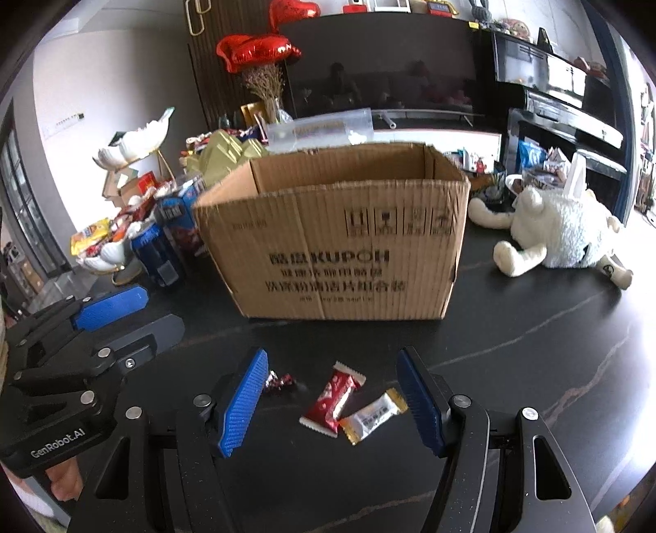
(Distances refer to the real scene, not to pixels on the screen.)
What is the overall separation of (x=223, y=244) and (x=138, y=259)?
0.768 ft

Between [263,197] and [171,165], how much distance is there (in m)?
3.153

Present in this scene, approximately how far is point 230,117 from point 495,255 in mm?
1820

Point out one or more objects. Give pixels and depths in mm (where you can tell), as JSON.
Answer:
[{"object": "gold-and-white packet", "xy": [373, 415], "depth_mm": 190}, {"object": "white plush toy", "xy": [557, 229]}, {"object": "twist-wrapped candy", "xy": [279, 381], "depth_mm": 226}, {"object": "open cardboard box", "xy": [340, 245], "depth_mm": 202}, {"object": "red packet", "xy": [333, 397], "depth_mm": 200}]

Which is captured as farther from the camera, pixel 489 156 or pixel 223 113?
pixel 223 113

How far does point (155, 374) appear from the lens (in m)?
0.251

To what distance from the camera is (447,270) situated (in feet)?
0.672

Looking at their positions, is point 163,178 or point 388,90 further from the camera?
point 163,178

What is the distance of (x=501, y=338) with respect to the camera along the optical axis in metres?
0.225

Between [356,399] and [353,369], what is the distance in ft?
0.107

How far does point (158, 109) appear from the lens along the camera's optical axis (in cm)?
191.5

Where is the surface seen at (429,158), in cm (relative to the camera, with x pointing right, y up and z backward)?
(11.4, 14.4, -25.3)

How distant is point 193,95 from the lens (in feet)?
8.031

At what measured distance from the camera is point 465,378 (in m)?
0.205

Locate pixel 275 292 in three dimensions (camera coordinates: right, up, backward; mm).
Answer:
(-57, -10, -253)

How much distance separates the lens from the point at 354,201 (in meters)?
0.174

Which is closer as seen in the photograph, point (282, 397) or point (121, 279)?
point (282, 397)

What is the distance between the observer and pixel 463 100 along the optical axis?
1.162 m
